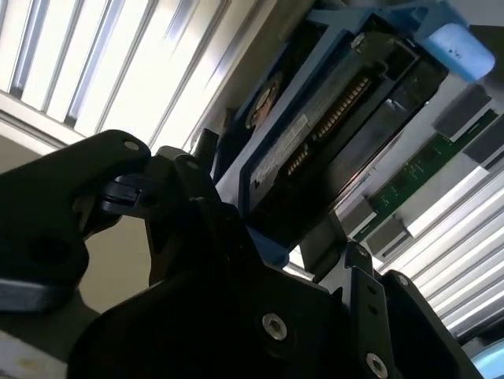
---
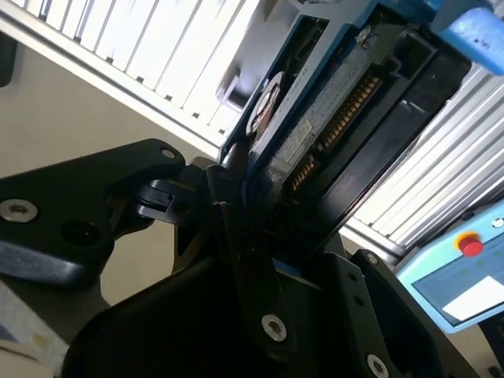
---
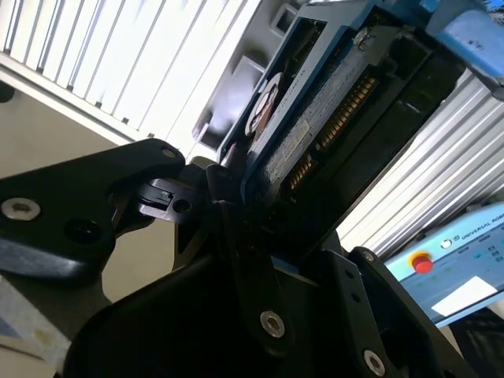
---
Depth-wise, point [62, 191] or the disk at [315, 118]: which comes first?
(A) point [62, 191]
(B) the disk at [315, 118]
(A)
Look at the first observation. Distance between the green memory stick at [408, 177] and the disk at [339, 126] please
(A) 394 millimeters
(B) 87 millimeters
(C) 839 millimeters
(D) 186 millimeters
(D)
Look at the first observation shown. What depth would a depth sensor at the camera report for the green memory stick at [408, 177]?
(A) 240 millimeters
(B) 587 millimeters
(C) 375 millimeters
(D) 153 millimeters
(A)
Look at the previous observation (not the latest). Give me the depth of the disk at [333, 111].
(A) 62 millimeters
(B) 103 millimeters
(B)
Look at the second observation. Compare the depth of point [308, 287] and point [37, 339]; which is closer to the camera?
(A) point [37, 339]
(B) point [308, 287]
(A)
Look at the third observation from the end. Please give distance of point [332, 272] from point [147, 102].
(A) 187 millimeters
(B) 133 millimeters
(A)
